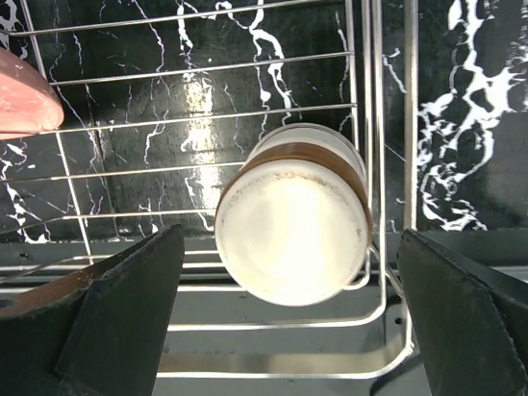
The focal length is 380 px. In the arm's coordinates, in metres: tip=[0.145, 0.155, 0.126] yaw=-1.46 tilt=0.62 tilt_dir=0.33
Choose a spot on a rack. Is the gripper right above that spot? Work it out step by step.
Rack: at (370, 363)
Going straight down, the gripper lands at: (289, 233)
Gap right in the image ~ 0.038 m
Gap up in the image ~ -0.079 m
Image right, in the arm's axes = (cos(yaw), sin(yaw)) = (cos(-1.46), sin(-1.46)) = (0.111, -0.994)
Image up, in the arm's axes = (-sin(yaw), cos(yaw)) = (0.994, 0.111)
Move = gap right * image right + gap up * image up = 0.038 * (0.111, -0.994) + (-0.079) * (0.994, 0.111) = (-0.074, -0.047) m
Target = tip + move = (0.145, 0.155) + (-0.074, -0.047) = (0.071, 0.108) m
Distance to move = sqrt((-0.074)**2 + (-0.047)**2) = 0.088 m
Lined up (within 0.02 m)? 0.088 >= 0.02, so no
